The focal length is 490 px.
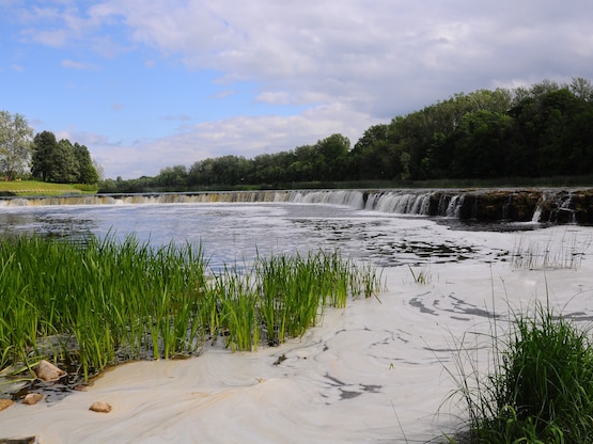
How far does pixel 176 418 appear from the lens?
3295 millimetres

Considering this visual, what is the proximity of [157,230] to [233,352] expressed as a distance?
16372 mm

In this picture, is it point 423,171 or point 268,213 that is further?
point 423,171

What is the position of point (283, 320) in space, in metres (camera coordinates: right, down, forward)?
(-0.13, 1.01, 4.97)

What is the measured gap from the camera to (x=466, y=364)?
4.09 m

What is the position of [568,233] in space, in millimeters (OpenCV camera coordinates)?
(9138, 377, 16015)

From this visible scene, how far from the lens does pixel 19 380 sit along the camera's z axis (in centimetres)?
399

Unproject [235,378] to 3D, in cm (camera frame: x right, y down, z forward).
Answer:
(-52, 133, 414)

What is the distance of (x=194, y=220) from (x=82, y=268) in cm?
2015

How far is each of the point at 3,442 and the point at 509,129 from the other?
203 ft

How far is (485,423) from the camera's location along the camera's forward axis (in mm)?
2420

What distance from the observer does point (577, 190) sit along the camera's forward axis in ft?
68.9

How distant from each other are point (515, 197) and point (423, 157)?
55.2 meters

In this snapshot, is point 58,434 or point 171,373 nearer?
point 58,434

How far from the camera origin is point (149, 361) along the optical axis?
4492 millimetres

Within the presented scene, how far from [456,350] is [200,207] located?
35864 millimetres

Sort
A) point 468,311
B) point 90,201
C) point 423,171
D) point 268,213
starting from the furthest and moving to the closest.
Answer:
1. point 423,171
2. point 90,201
3. point 268,213
4. point 468,311

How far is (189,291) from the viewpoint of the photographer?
5251 millimetres

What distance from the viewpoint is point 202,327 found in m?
4.83

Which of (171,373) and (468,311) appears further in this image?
(468,311)

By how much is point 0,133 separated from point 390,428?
8790 cm

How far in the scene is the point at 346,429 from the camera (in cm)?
303

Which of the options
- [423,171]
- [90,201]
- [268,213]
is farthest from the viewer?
[423,171]
